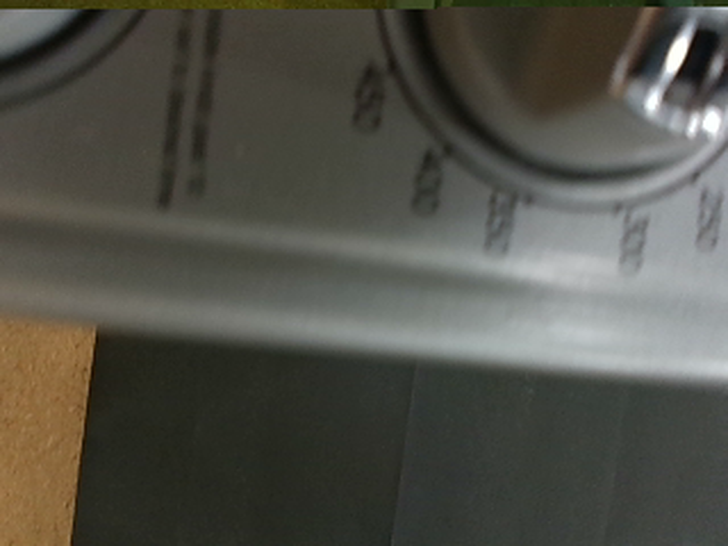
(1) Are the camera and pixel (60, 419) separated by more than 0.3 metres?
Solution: Yes
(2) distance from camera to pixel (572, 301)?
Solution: 7.0 centimetres
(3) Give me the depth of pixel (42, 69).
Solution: 6.2 centimetres
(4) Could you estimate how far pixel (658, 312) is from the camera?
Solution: 7.2 centimetres
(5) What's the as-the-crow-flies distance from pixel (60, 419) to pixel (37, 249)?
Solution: 36.7 centimetres
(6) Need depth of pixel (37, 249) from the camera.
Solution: 6.2 centimetres
